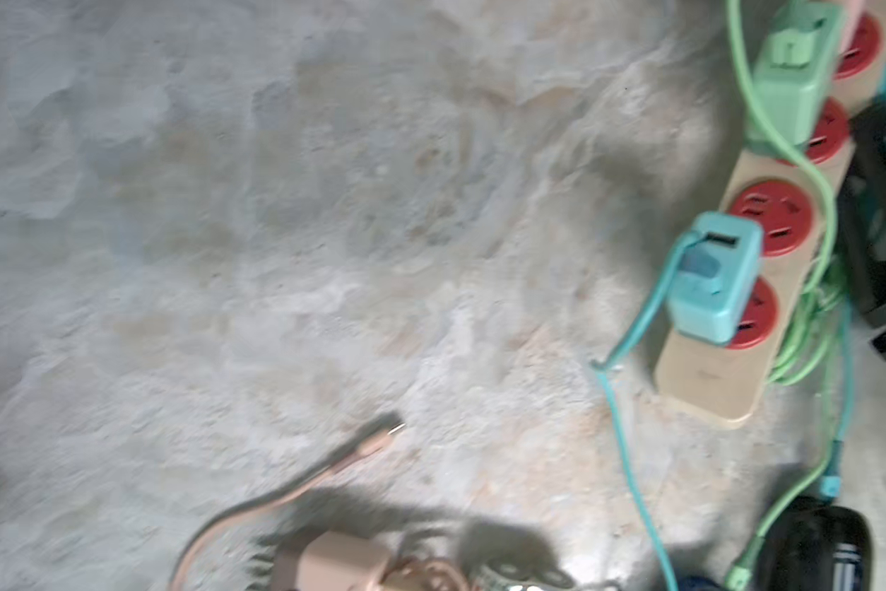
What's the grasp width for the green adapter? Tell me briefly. The physical width of the green adapter comes out to 1.3 inches.
